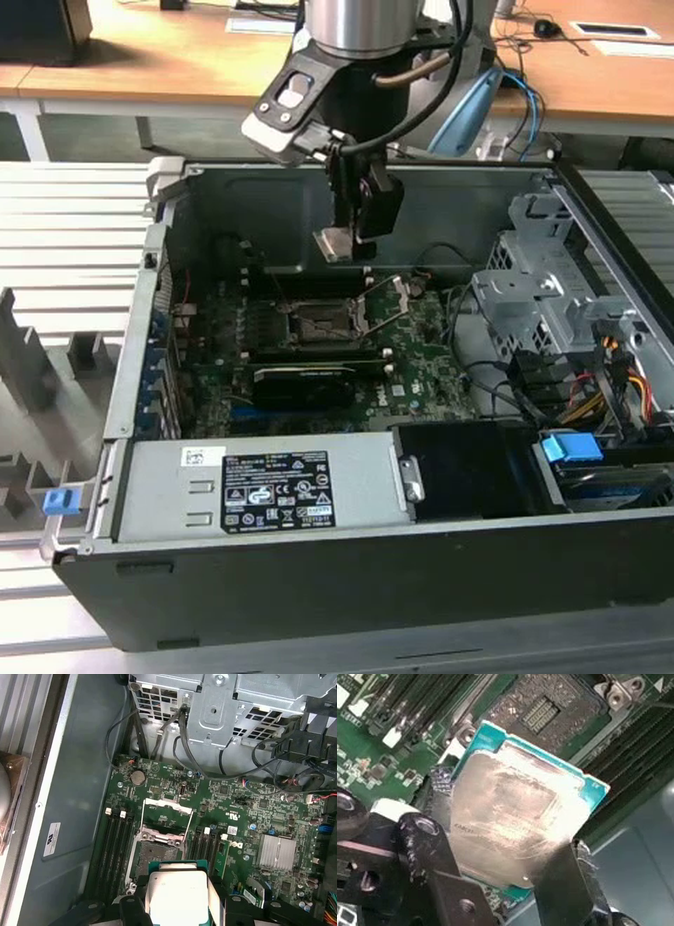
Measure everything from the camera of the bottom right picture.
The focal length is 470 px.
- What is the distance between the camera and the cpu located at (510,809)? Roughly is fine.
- That's 14 centimeters.
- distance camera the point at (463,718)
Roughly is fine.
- Close to 27 centimeters.
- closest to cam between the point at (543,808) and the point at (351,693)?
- Going with the point at (543,808).
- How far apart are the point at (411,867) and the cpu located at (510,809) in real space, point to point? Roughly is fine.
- About 5 centimeters, straight-line.
